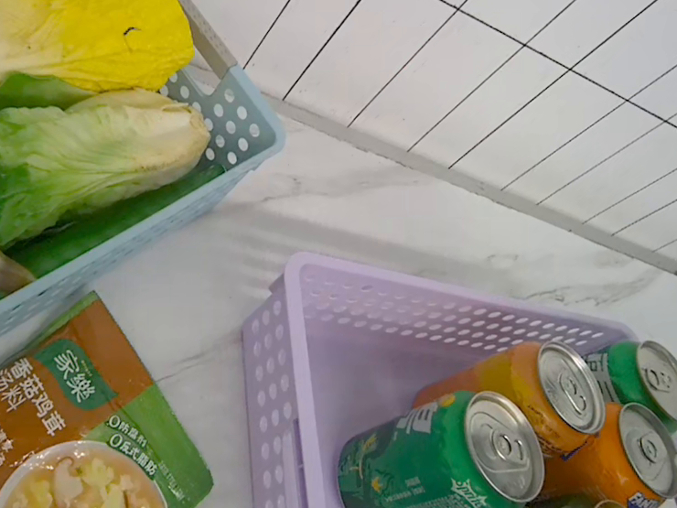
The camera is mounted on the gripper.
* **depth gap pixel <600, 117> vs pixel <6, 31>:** 347mm
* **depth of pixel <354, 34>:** 529mm
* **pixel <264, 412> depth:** 380mm
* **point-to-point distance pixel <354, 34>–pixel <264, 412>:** 309mm
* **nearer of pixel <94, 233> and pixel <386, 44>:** Pixel <94, 233>
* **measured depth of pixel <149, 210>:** 364mm
